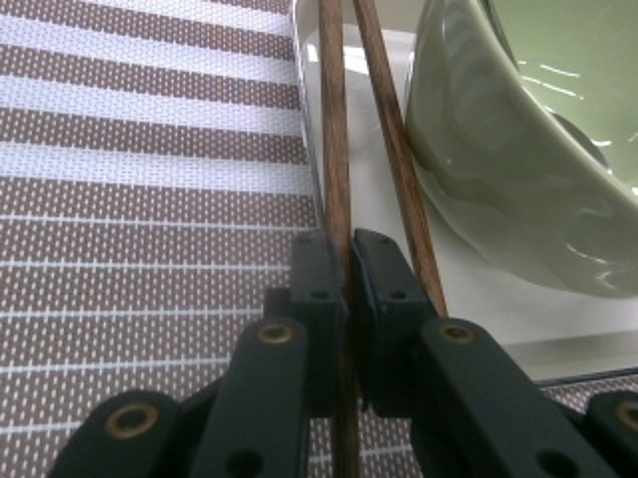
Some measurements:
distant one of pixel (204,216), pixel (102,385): Pixel (204,216)
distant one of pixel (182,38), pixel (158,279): Pixel (182,38)
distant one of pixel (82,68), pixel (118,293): Pixel (82,68)
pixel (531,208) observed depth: 97 millimetres
